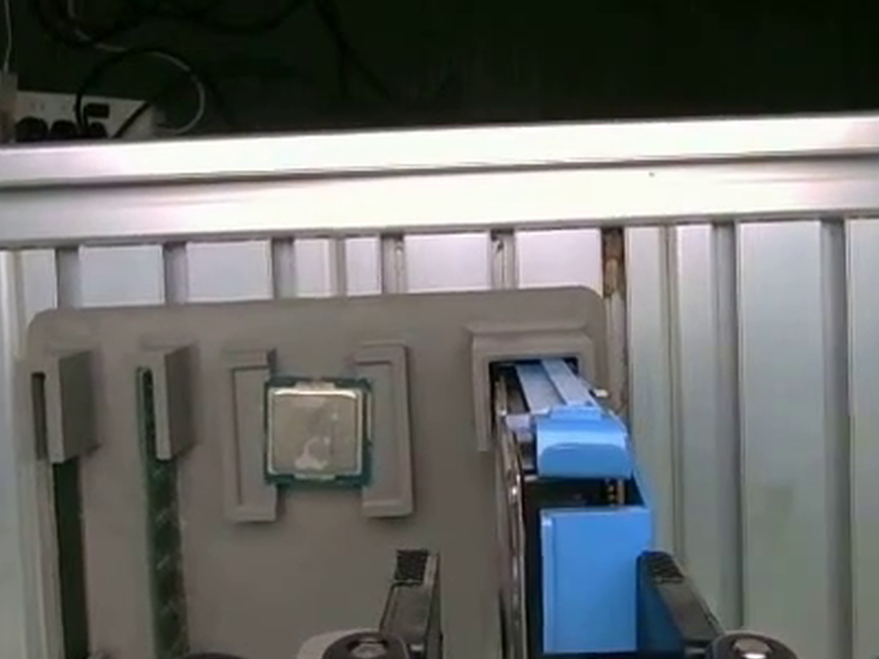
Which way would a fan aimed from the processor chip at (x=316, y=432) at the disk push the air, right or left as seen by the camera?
right

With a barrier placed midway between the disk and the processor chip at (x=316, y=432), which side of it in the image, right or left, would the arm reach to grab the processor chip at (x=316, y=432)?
left

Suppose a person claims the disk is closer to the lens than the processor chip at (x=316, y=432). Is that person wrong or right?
right

